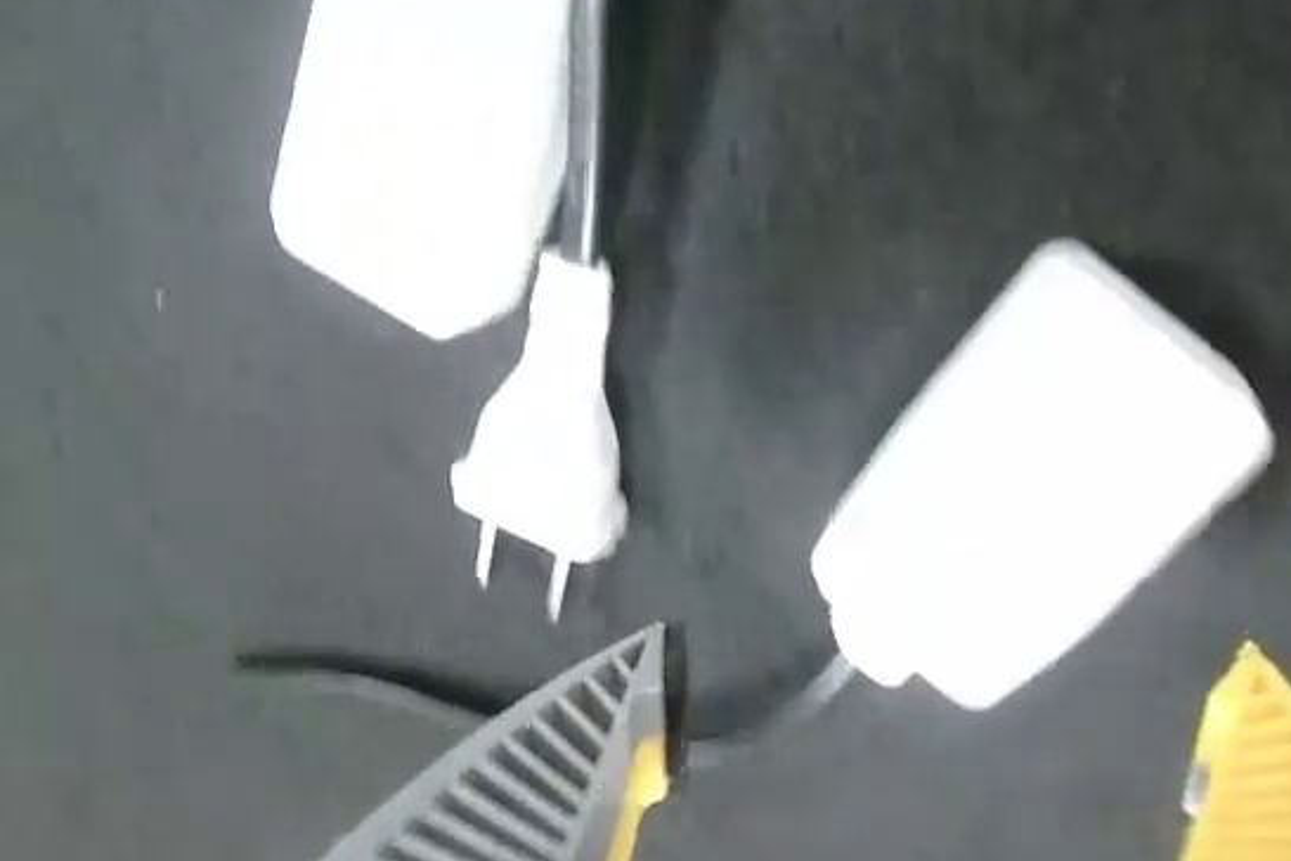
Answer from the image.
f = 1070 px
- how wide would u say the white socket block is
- Around 3.4 centimetres
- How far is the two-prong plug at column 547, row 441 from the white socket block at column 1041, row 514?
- Around 6.9 centimetres
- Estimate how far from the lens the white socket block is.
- Around 12.4 centimetres
